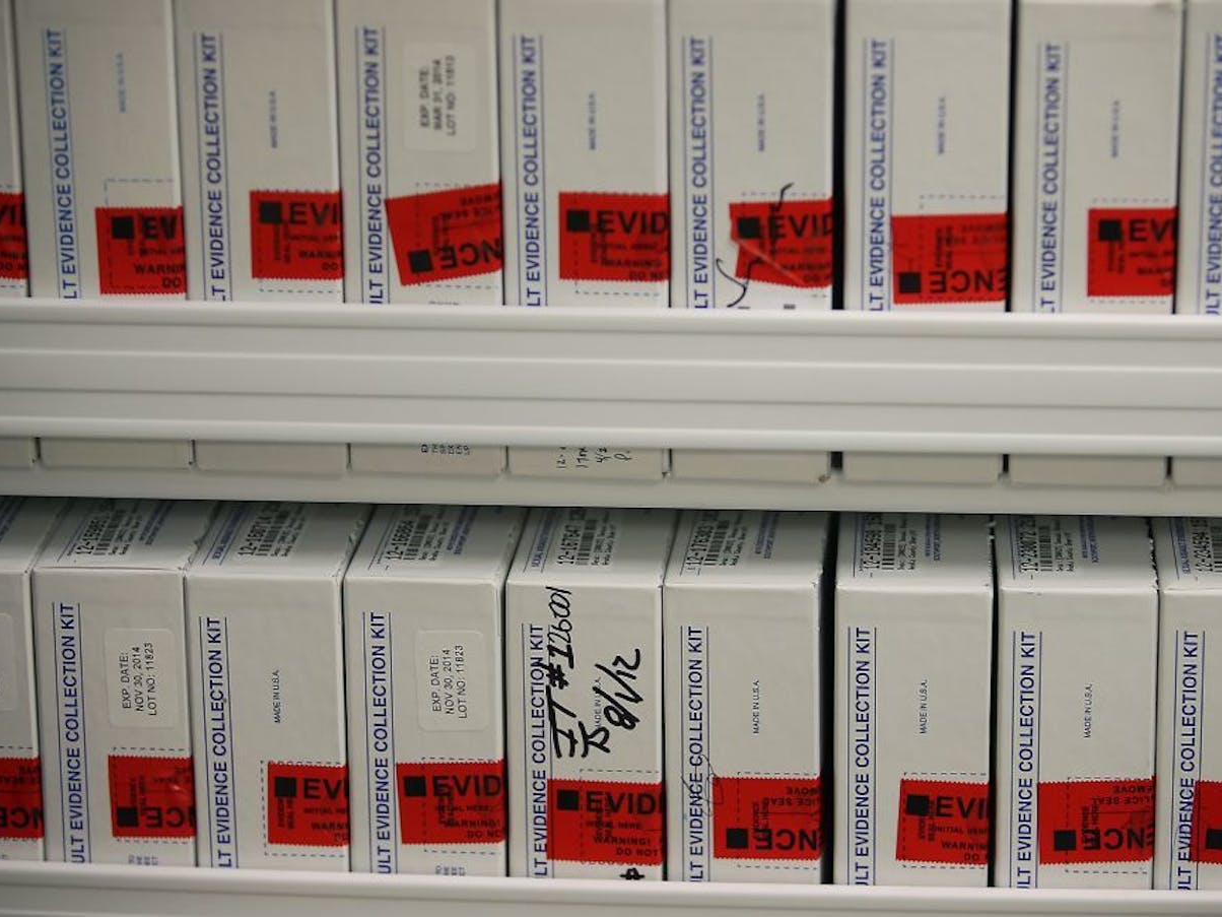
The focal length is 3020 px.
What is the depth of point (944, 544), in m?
1.343
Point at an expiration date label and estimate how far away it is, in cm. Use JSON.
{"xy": [440, 97], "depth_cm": 126.4}
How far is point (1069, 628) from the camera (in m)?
1.299
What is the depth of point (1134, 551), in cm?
132.6
